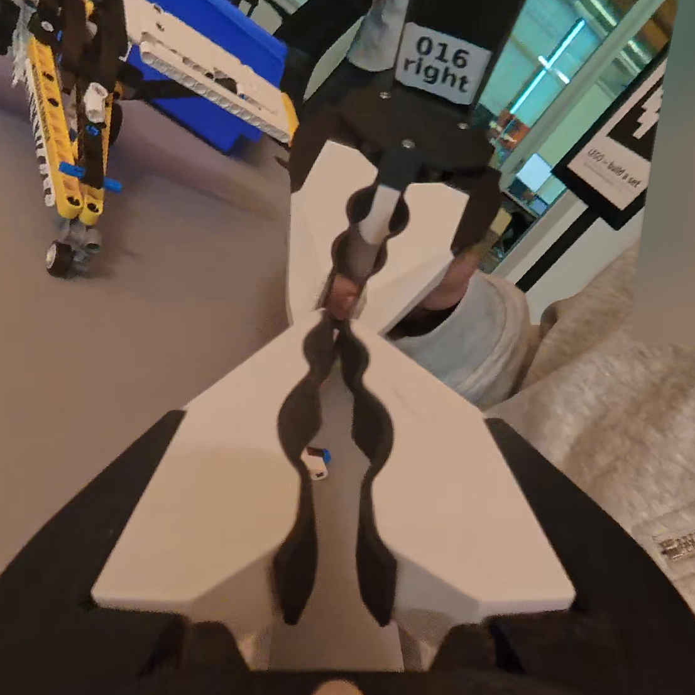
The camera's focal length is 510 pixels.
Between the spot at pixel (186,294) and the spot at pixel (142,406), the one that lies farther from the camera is the spot at pixel (186,294).
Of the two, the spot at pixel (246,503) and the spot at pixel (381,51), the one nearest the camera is the spot at pixel (246,503).
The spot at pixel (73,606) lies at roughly 6.2 cm from the camera.
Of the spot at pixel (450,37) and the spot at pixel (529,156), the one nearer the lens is the spot at pixel (450,37).
